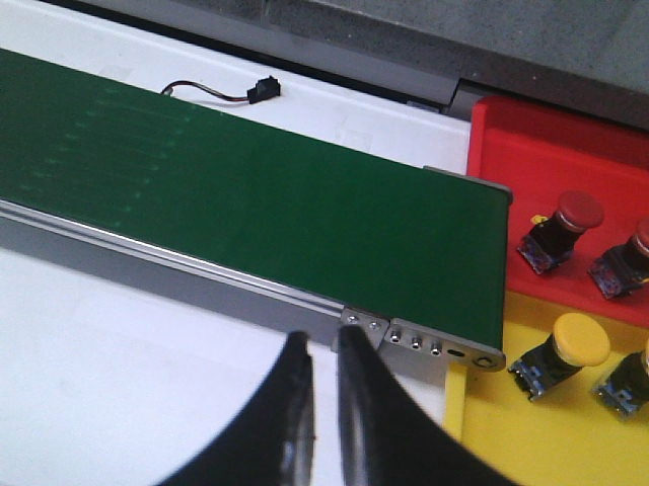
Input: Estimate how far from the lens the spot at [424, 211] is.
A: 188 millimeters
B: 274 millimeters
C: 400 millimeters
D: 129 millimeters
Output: C
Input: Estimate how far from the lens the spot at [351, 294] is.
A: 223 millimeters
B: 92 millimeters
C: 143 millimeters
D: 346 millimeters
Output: D
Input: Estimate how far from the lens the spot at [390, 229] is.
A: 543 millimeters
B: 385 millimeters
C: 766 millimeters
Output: B
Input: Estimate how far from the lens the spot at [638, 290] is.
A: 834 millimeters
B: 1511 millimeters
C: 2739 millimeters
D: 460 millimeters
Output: D
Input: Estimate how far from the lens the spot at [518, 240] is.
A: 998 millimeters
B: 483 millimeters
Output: B
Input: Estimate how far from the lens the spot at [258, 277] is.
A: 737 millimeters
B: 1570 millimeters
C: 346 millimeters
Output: C
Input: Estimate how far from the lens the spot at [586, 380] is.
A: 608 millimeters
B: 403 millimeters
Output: B
